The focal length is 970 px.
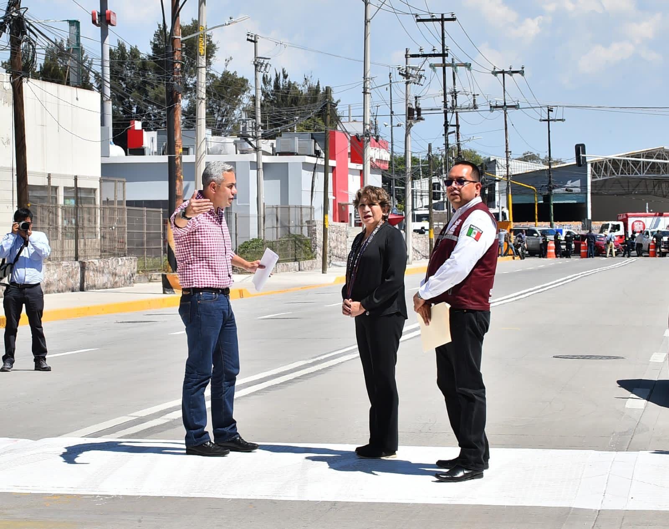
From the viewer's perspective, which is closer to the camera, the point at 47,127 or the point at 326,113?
the point at 47,127

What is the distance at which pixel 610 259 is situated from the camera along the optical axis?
57.8 meters

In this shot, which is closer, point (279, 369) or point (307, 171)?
point (279, 369)

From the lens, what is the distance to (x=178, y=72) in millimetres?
25953

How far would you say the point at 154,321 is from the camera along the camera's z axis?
65.2ft

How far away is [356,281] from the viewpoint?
22.0 feet

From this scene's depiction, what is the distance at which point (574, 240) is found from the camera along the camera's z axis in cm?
6594

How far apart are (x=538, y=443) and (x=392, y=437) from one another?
138 cm

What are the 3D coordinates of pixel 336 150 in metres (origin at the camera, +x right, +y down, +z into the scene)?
(0.13, -7.65, 64.69)

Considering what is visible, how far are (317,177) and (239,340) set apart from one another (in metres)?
43.7

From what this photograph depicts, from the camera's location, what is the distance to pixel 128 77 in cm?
7362

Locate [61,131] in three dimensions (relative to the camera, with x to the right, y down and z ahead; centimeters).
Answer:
(-911, -442, 3222)

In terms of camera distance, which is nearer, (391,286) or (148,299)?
(391,286)

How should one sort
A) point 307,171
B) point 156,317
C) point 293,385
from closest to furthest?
point 293,385
point 156,317
point 307,171

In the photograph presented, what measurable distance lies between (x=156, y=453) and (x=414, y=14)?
5503 cm

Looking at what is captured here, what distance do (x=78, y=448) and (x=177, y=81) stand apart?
19.9 meters

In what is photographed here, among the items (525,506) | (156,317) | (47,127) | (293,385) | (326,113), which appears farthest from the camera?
(326,113)

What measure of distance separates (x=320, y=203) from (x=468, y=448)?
5459 cm

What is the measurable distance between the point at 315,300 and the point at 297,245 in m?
17.3

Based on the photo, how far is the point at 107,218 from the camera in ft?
94.4

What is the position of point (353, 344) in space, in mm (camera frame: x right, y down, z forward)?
(275, 1184, 14297)

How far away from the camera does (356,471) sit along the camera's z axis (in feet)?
21.1

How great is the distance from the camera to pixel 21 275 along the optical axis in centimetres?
1188
